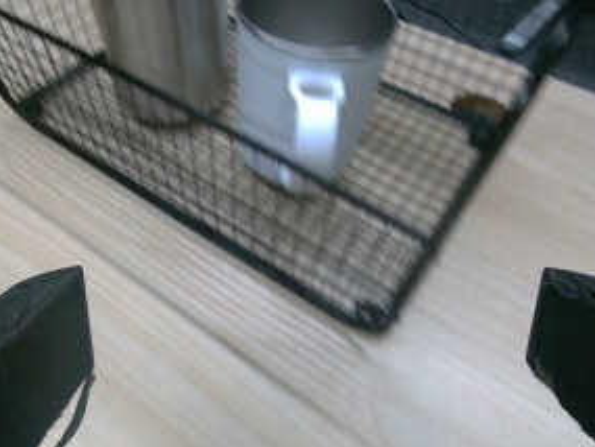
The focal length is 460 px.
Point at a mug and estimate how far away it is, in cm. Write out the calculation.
Location: (314, 42)
Opposite edges: (239, 90), (374, 90)
Span in the image = 374 − 239 = 135 px
Physical span ≈ 7.5 cm
Depth = focal length × physical span / span in the image = 460 × 7.5 / 135 = 25.6 cm
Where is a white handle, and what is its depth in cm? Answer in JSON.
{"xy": [316, 88], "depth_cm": 22.1}
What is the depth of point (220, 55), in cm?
31.8
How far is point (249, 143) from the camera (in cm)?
20.4
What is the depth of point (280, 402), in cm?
23.5
